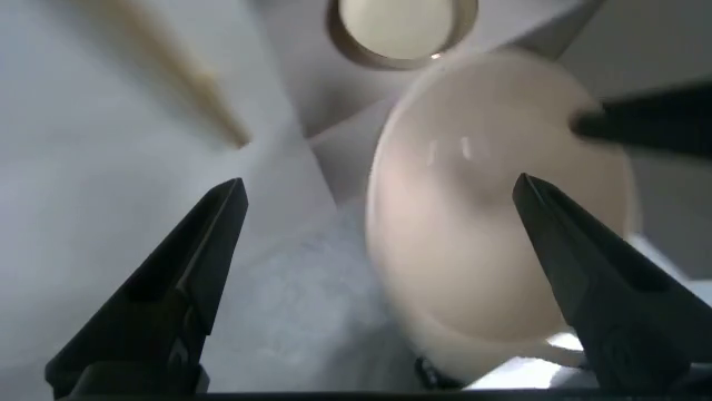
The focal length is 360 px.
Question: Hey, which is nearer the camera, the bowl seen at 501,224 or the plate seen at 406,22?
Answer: the bowl

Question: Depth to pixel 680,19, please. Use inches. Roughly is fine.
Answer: about 13 in

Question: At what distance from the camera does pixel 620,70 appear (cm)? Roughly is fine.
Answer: about 42 cm

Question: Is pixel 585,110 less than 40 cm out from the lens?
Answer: yes

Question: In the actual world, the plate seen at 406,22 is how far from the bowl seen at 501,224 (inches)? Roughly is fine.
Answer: about 11 in

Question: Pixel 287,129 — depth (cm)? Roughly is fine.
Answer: about 29 cm

